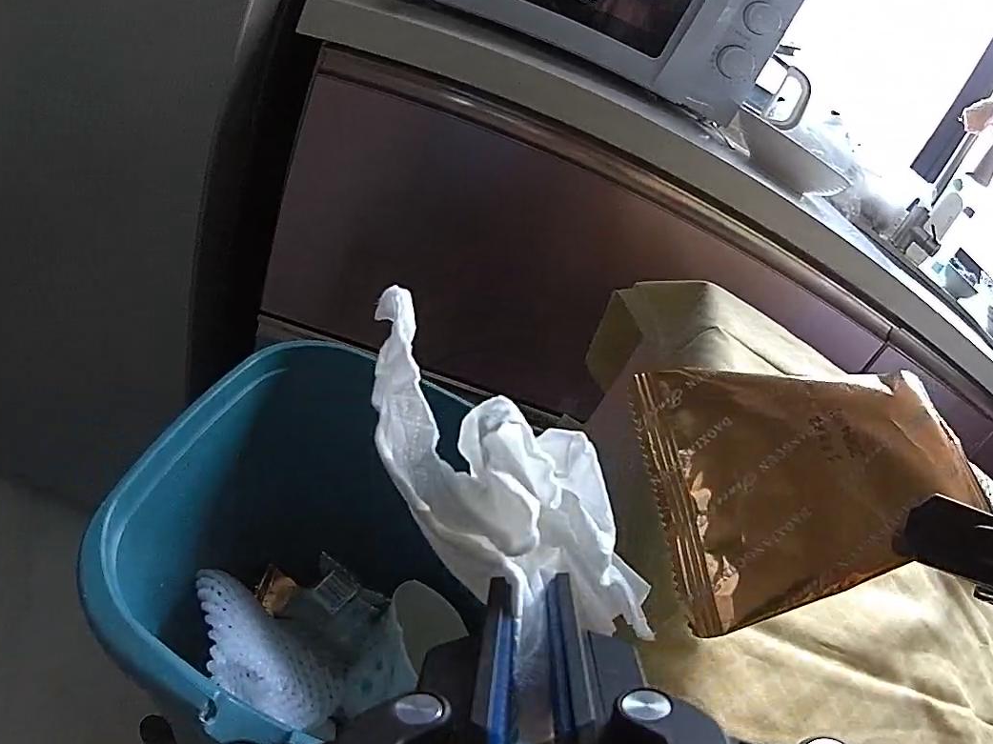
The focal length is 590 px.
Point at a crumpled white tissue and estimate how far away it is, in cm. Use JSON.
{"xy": [509, 487], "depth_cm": 12.6}
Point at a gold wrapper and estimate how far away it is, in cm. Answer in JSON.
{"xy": [797, 497], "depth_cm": 16.8}
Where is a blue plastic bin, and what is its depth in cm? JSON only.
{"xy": [158, 535], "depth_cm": 22.0}
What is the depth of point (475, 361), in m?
0.666
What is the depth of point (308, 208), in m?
0.537
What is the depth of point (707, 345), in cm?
36.1
